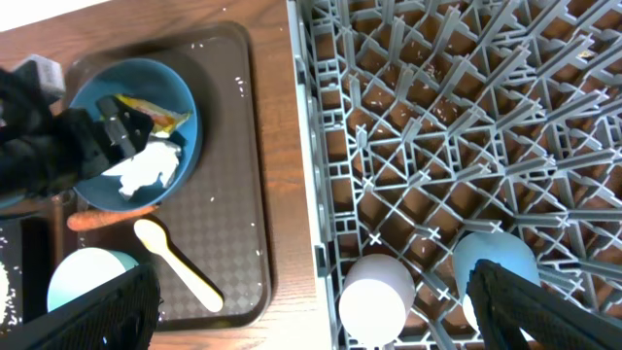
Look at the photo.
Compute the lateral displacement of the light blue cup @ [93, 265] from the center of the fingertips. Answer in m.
left 0.283
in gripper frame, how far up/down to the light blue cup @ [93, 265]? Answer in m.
down 0.209
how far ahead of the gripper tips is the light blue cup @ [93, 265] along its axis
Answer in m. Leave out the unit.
0.249
